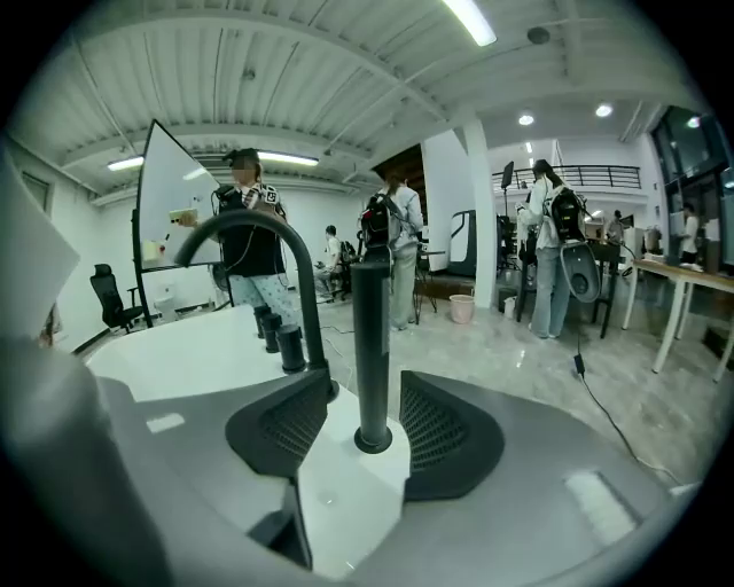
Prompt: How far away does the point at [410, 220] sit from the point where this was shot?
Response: Looks like 128.4 centimeters.

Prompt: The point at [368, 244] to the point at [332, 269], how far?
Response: That's roughly 138.7 centimeters.

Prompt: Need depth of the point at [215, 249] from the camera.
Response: Somewhere near 134.6 centimeters.

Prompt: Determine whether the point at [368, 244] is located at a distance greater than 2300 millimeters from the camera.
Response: No.

